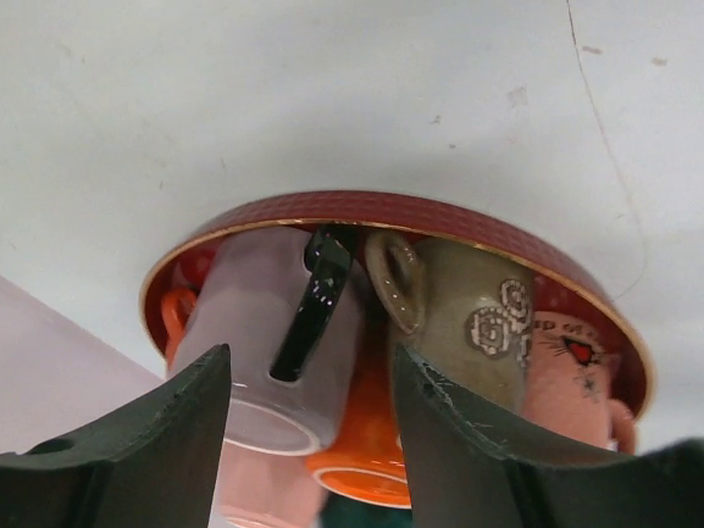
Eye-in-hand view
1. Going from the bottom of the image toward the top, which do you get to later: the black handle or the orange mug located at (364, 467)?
the black handle
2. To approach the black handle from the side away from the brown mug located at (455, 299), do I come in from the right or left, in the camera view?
left
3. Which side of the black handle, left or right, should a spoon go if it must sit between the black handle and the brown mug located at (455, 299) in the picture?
right
